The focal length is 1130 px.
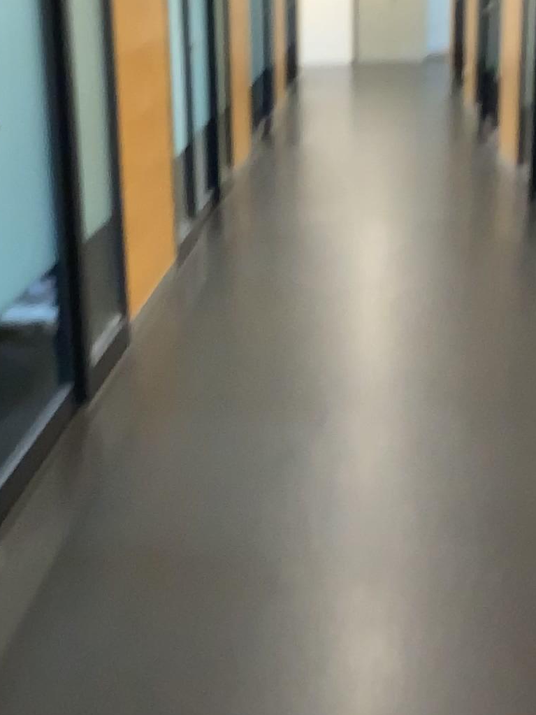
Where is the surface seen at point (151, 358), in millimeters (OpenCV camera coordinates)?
(-418, 4, 4074)

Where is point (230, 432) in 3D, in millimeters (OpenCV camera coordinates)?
(-113, 223, 3438)

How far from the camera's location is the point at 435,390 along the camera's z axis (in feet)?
12.2

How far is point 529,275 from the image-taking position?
194 inches

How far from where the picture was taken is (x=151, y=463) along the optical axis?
3228 millimetres

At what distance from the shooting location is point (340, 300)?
15.3 ft

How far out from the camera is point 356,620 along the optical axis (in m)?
2.50

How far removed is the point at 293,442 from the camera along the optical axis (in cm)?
336

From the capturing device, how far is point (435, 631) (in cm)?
246

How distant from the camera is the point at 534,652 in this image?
2399mm

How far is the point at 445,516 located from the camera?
115 inches

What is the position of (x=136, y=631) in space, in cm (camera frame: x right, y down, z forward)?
(-28, 58, 246)

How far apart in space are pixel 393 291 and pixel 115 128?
56.2 inches
